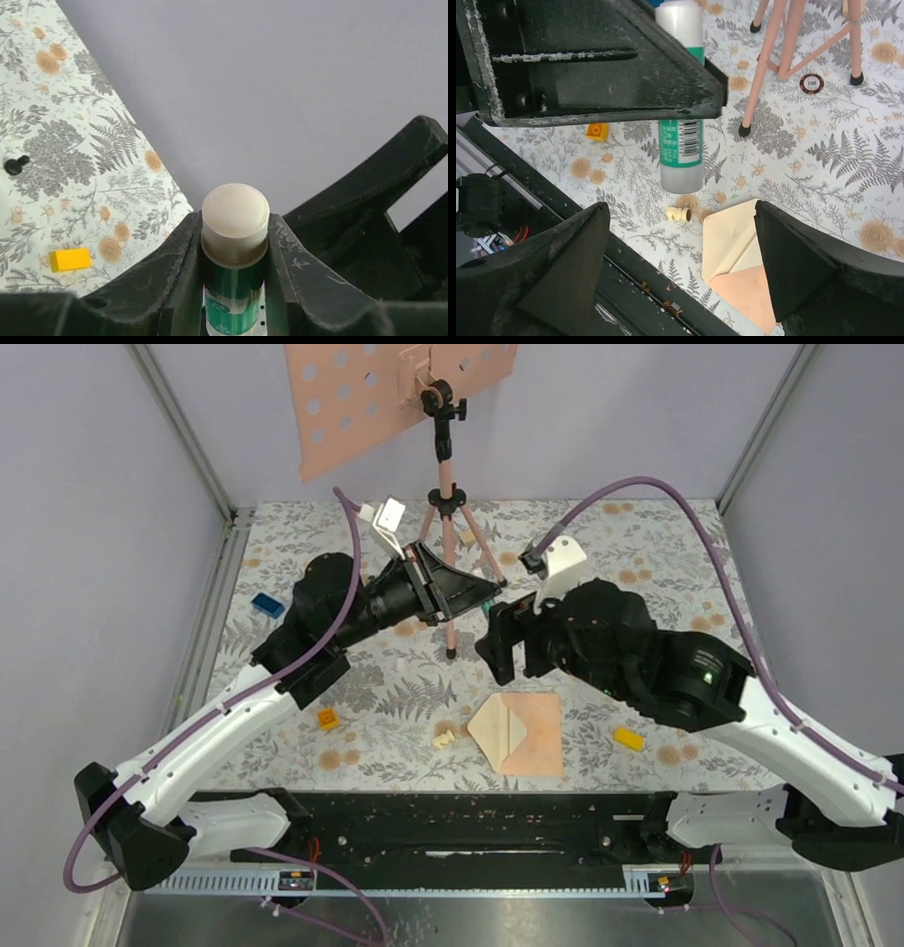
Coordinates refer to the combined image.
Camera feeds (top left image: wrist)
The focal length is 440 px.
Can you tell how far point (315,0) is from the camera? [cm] 66.6 centimeters
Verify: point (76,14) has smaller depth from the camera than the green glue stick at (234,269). nope
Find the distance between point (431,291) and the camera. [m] 0.191 meters
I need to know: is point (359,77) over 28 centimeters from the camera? yep
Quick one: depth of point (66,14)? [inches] 31.1 inches
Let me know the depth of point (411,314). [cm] 3.3 centimeters
